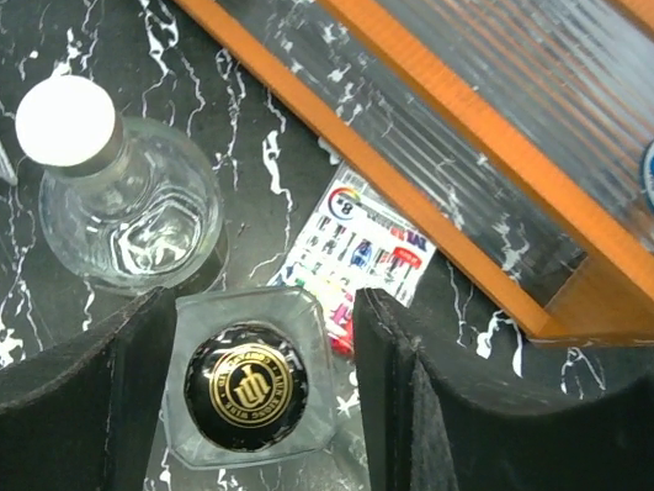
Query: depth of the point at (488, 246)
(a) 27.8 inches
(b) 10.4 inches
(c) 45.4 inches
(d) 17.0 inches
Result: (d) 17.0 inches
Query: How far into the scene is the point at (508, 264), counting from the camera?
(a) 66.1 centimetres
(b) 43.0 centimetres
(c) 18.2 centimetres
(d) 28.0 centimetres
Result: (b) 43.0 centimetres
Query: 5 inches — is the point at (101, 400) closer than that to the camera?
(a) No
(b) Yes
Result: (b) Yes
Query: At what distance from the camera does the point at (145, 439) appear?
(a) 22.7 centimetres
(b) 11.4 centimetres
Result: (b) 11.4 centimetres
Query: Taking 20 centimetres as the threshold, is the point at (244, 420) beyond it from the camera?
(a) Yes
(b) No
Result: (b) No
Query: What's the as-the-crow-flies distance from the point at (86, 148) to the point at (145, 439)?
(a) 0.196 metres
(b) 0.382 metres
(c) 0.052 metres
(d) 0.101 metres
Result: (d) 0.101 metres
